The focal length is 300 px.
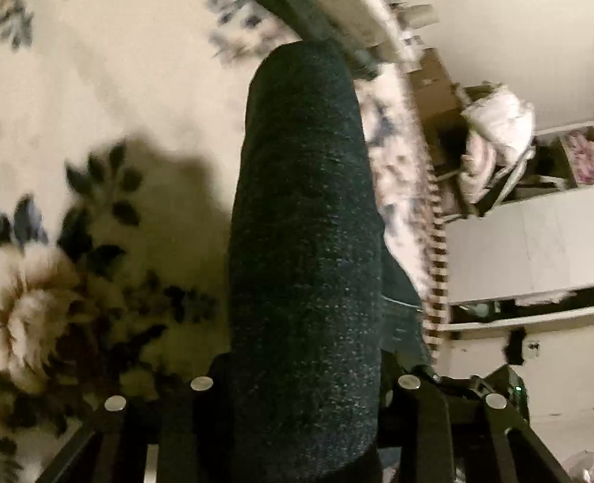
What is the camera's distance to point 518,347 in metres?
1.732

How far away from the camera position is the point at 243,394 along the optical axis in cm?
6.0

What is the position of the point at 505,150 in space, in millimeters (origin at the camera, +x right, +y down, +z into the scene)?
(1071, -480, 1191)

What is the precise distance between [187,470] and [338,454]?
1.34 inches

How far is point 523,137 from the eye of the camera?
1151 mm

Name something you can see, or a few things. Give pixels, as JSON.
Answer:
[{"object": "floral blanket", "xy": [60, 81]}]

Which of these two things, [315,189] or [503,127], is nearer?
[315,189]

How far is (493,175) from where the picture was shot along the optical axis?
4.296 ft

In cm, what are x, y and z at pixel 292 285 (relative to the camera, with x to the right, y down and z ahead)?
(-0.1, 0.9, 6.3)

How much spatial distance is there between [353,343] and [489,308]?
235.3 centimetres

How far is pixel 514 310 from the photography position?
1698 mm

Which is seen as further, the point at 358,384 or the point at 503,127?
the point at 503,127

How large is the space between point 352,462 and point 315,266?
0.047 metres

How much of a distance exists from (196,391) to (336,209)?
0.067 metres

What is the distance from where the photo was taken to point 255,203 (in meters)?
0.073

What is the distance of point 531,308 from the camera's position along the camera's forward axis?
159.8 cm

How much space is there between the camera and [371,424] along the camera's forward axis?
0.059 m
